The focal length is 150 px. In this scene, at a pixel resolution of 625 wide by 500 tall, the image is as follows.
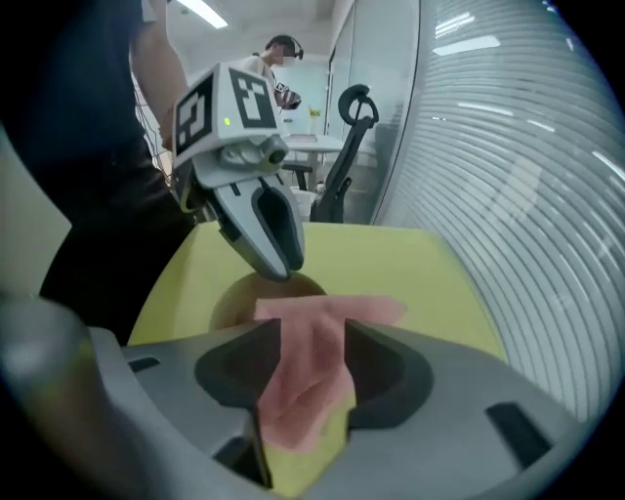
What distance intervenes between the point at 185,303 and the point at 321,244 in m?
0.253

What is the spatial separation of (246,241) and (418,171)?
0.572 meters

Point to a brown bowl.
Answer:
(234,299)

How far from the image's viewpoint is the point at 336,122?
1.792 m

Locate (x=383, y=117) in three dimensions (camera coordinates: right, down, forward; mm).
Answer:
(352, -643, 545)

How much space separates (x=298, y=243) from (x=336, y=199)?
0.663 meters

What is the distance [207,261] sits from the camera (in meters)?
0.233

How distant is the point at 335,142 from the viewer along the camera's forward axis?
1127 millimetres

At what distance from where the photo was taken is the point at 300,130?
2.402 metres

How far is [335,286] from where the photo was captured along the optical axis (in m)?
0.222

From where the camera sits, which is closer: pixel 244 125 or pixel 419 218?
pixel 244 125

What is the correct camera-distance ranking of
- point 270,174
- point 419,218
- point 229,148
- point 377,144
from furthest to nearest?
point 377,144, point 419,218, point 270,174, point 229,148

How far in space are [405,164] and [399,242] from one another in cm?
39.8

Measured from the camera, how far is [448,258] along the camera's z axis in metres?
0.281

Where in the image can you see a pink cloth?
(312, 361)

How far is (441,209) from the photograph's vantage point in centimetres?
32.8

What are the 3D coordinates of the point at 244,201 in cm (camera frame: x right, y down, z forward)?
(-5.8, -4.0, 11.8)

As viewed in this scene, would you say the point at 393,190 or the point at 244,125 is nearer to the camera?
the point at 244,125

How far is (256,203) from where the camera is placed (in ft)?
0.422
